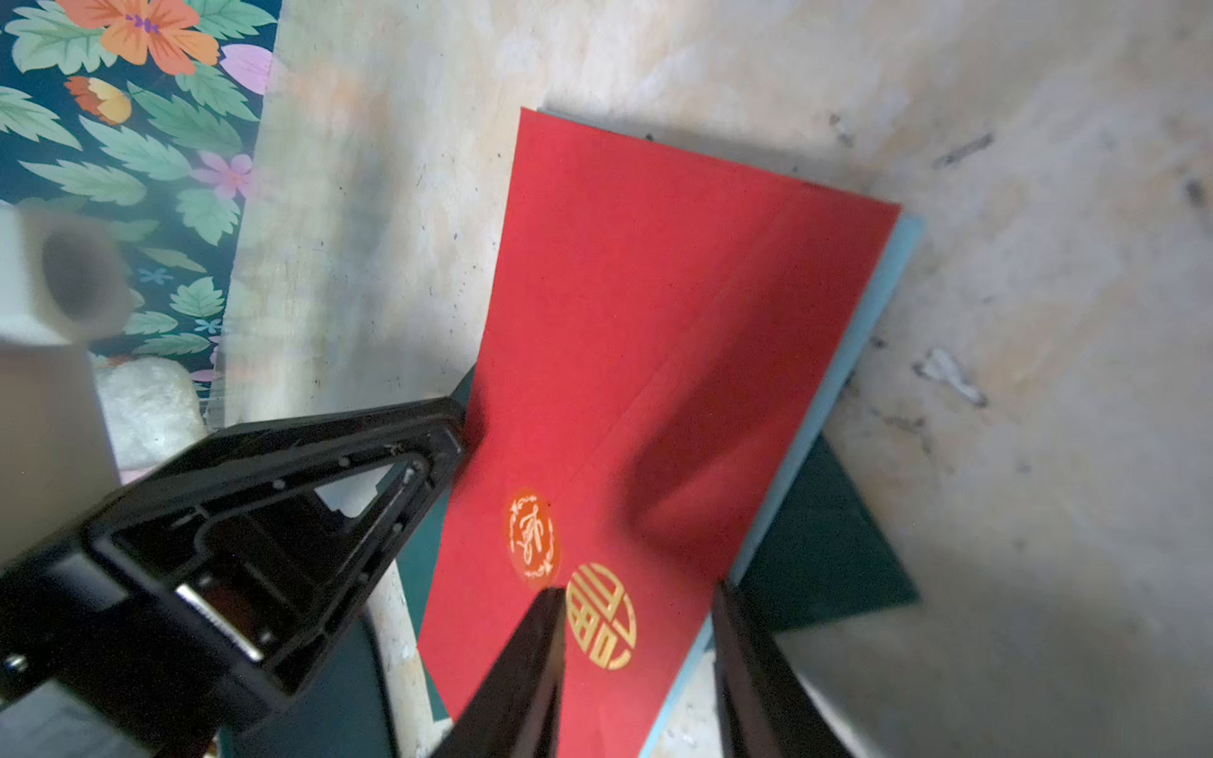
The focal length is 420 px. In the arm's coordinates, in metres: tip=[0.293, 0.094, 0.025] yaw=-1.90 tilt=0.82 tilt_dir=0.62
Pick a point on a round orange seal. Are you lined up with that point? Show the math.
Round orange seal: pixel (531, 536)
Going straight down, the gripper lands at: (652, 594)
Offset right in the picture ≈ -0.048 m
Offset up in the picture ≈ 0.001 m
Picture right, in the arm's axes = (cos(yaw), sin(yaw)) = (cos(-1.90), sin(-1.90)) = (-0.323, -0.946)
Picture up, in the arm's axes = (-sin(yaw), cos(yaw)) = (0.946, -0.323)
Move = offset right * picture right + offset up * picture up = -0.048 * (-0.323, -0.946) + 0.001 * (0.946, -0.323) = (0.016, 0.045) m
Goal = tip + move = (0.293, 0.094) + (0.016, 0.045) = (0.309, 0.139) m
Distance to move = sqrt(0.016^2 + 0.045^2) = 0.048 m
Lined up (within 0.02 m)? 0.048 >= 0.02, so no
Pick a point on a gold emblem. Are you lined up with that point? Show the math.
Gold emblem: pixel (602, 618)
Going straight down, the gripper lands at: (652, 594)
Offset right in the picture ≈ -0.016 m
Offset up in the picture ≈ -0.012 m
Picture right, in the arm's axes = (cos(yaw), sin(yaw)) = (cos(-1.90), sin(-1.90)) = (-0.323, -0.946)
Picture up, in the arm's axes = (-sin(yaw), cos(yaw)) = (0.946, -0.323)
Move = offset right * picture right + offset up * picture up = -0.016 * (-0.323, -0.946) + (-0.012) * (0.946, -0.323) = (-0.006, 0.019) m
Goal = tip + move = (0.293, 0.094) + (-0.006, 0.019) = (0.287, 0.113) m
Distance to move = sqrt((-0.006)^2 + 0.019^2) = 0.01992 m
Lined up (within 0.02 m)? 0.01992 < 0.02, so yes
